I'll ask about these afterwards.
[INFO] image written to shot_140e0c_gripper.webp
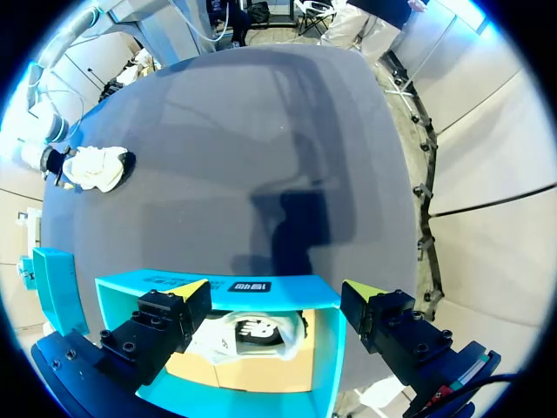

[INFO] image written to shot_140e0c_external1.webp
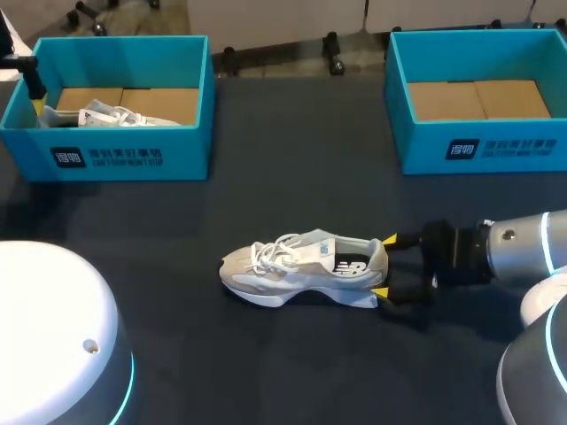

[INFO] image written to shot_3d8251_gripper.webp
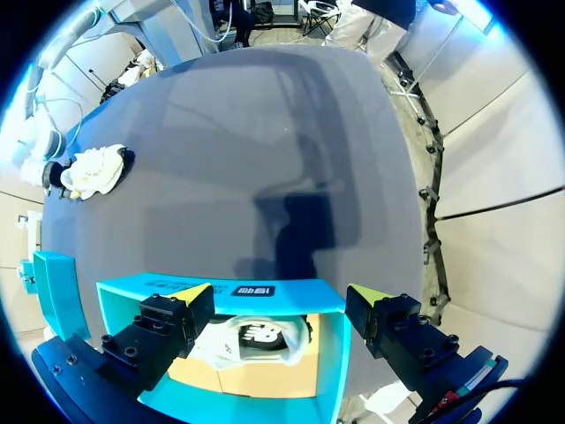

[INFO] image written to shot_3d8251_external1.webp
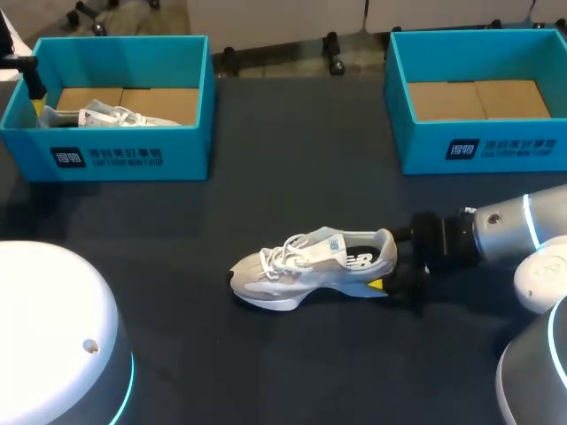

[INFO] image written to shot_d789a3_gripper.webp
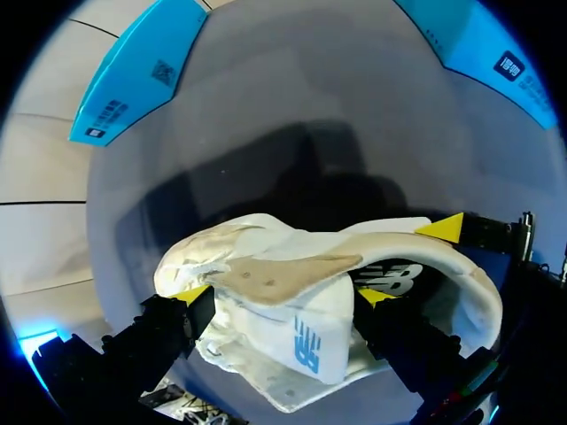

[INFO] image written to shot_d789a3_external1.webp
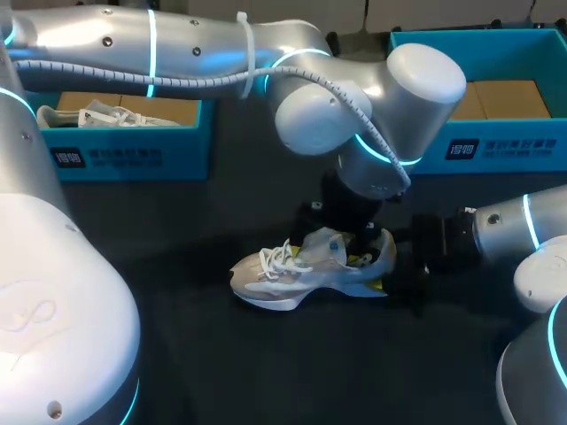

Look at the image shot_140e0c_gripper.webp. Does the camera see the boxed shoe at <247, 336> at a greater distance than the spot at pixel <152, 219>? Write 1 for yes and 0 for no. 0
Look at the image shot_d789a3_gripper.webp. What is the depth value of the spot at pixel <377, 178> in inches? 5.9
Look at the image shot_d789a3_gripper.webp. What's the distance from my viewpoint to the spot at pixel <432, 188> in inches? 5.2
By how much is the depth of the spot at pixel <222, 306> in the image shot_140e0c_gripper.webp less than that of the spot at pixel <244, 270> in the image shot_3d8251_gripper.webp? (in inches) 5.6
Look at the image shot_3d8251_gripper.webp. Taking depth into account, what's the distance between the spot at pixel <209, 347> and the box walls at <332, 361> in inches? 6.8
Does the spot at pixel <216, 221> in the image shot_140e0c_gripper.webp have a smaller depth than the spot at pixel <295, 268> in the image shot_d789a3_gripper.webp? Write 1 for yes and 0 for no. 0
